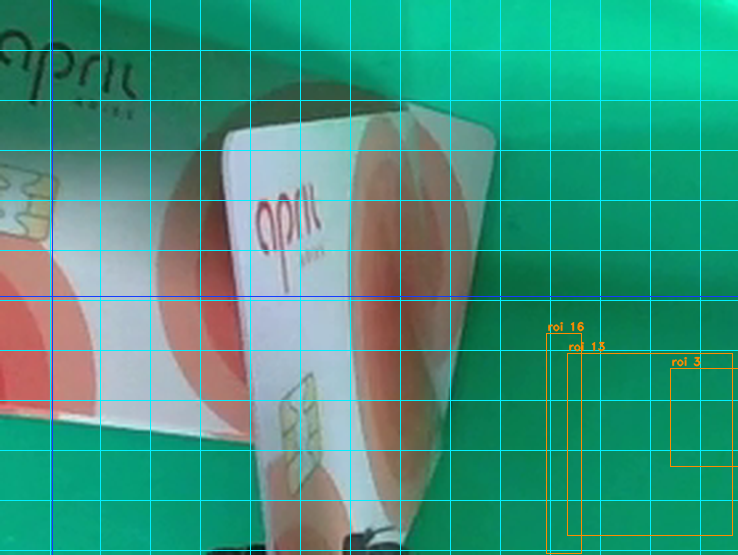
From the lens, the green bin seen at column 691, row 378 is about 133mm away.
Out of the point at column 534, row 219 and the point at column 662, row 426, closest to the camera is the point at column 662, row 426.
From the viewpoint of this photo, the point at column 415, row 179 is 160mm away.
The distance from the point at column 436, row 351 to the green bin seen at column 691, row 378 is 45mm.
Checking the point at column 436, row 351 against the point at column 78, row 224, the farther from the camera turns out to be the point at column 436, row 351.
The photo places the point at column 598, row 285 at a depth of 149mm.
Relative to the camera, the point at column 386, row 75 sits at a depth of 146mm.
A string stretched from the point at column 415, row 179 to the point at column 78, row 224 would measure 52mm.
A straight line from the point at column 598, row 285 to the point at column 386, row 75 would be 42mm long.
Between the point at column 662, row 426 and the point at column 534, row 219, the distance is 40mm.
